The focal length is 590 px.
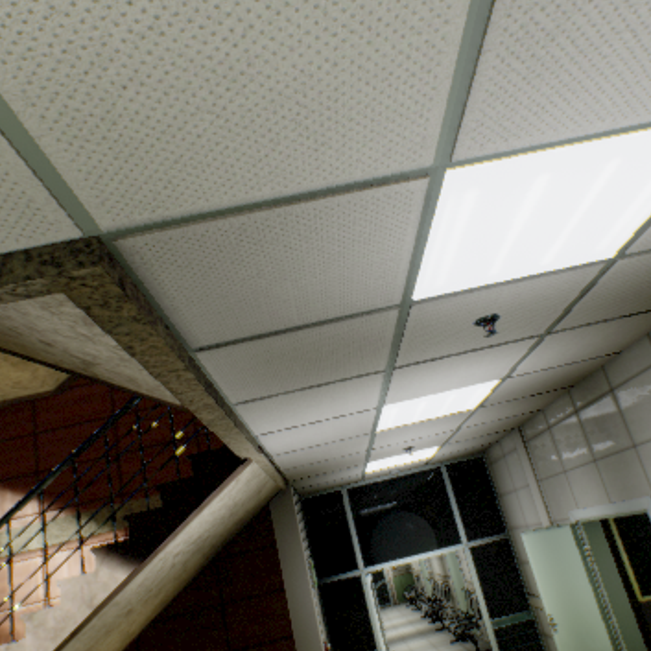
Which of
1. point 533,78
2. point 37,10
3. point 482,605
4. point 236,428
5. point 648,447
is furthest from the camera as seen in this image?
point 482,605

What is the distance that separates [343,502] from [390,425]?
418 cm

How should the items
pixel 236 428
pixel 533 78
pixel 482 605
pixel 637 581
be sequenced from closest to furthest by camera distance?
pixel 533 78, pixel 236 428, pixel 637 581, pixel 482 605

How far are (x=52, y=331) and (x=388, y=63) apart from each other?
2.41 metres

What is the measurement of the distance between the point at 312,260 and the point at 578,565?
5.67 meters

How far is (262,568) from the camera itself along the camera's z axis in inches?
272

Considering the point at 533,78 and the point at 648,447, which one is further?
the point at 648,447

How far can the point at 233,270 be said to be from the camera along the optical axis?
6.62 feet

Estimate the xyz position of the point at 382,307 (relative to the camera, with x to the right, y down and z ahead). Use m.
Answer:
(0.26, -0.08, 2.63)

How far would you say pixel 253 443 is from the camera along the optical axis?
4453 mm

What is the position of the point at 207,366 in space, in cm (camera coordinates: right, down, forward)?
(-56, 20, 283)

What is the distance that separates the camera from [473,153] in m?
1.70

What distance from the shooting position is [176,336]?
2.46m

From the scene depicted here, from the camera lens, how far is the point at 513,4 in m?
1.24

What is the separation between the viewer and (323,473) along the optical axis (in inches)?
288

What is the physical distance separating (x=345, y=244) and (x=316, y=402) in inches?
82.4

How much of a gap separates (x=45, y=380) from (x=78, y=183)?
6.56 meters

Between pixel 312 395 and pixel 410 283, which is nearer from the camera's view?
pixel 410 283

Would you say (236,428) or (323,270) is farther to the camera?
(236,428)

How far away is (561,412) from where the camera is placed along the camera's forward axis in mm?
6060

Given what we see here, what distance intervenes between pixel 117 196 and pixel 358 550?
820 centimetres

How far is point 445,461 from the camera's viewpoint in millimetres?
9208

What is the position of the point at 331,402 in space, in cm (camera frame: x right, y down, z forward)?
(4, 54, 405)
